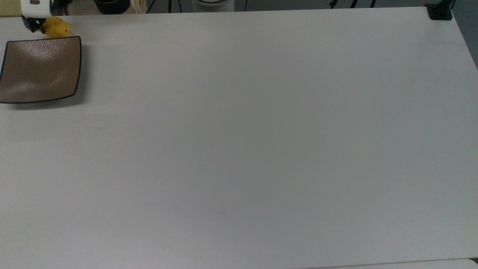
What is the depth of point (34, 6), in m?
0.824
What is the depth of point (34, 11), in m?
0.825
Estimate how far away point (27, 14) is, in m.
0.824
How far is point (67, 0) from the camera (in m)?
0.984
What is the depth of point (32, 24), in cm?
92.8
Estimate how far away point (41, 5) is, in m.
0.828
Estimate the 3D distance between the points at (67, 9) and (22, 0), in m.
0.215
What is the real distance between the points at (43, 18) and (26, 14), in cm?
12.7
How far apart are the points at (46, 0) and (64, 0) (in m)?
0.178
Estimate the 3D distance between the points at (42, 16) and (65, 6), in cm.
17.8
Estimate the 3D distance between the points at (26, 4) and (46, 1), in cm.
4.5
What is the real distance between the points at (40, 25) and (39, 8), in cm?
15.3
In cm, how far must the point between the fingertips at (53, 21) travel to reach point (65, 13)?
4.4
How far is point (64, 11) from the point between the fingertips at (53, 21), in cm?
4.6
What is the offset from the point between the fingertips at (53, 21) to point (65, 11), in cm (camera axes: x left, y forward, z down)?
-3.9, -0.4, -3.0
